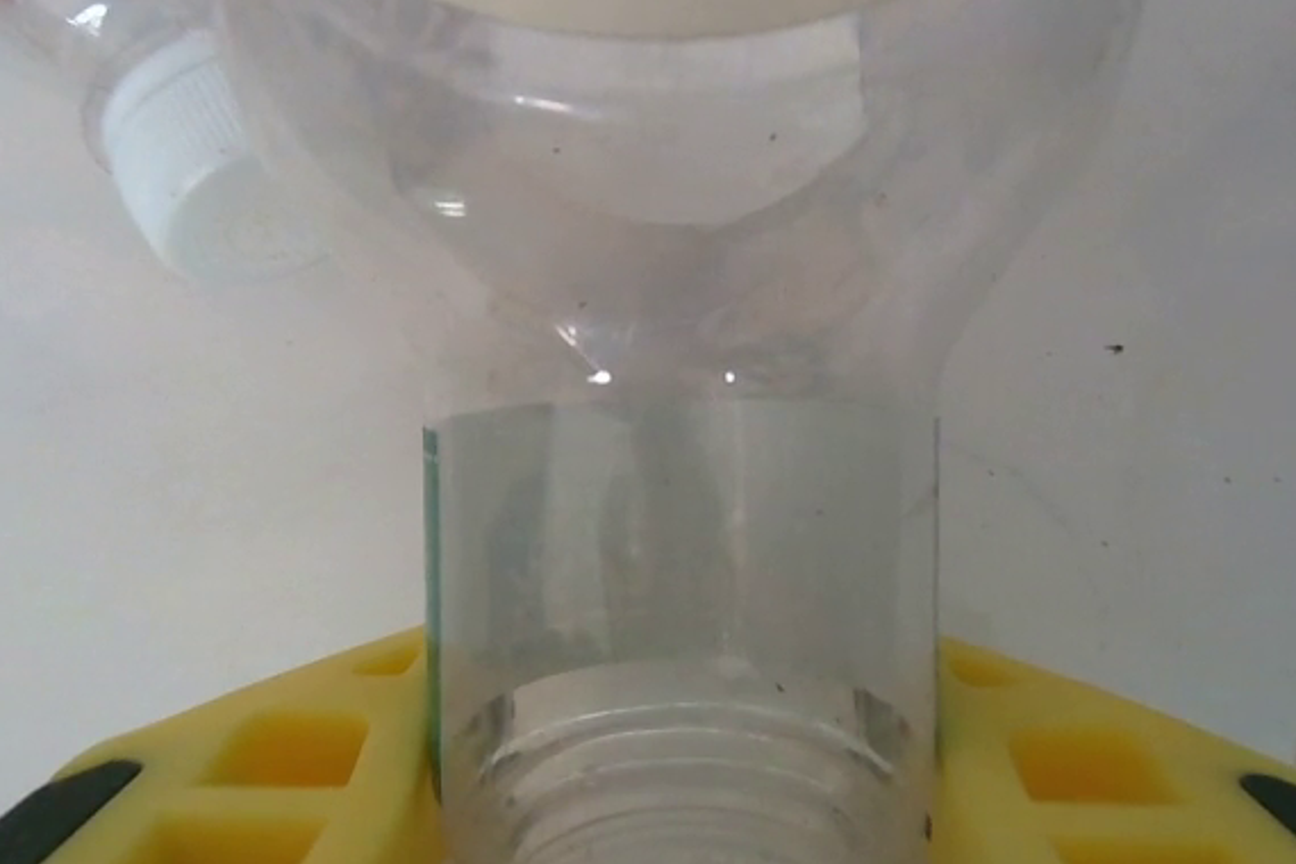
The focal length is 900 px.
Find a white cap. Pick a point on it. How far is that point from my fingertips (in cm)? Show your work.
Where the fingertips would meet: at (685, 674), depth ≈ 9.4 cm
White cap: at (178, 173), depth ≈ 10.3 cm
Ahead = object depth - fingertip depth = 10.3 - 9.4 = 0.9 cm
Right of the fingertips ≈ -5.9 cm
Down from the fingertips ≈ -5.5 cm
Distance = √(ahead² + right² + down²) = √(0.9² + (-5.9)² + (-5.5)²) = 8.1 cm
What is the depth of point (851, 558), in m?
0.067
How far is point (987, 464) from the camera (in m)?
0.123
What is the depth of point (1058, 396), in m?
0.123
